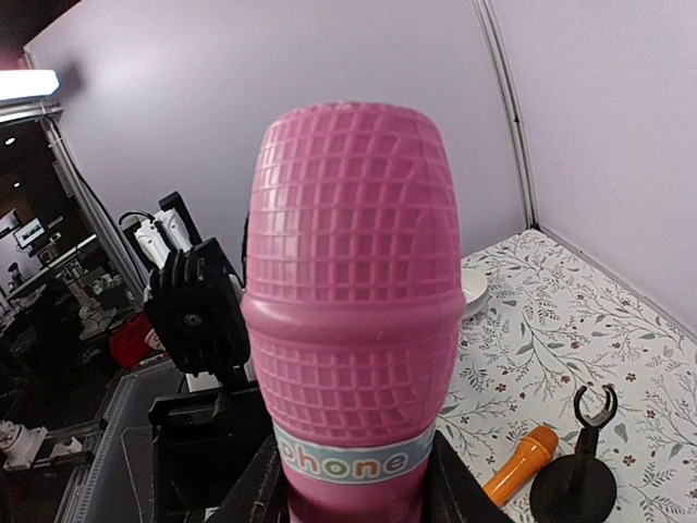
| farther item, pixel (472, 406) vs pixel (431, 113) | Pixel (431, 113) |
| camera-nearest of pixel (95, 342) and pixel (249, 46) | Pixel (249, 46) |
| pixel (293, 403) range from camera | 0.061 m |
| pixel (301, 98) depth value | 0.737 m |
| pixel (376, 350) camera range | 0.056 m |
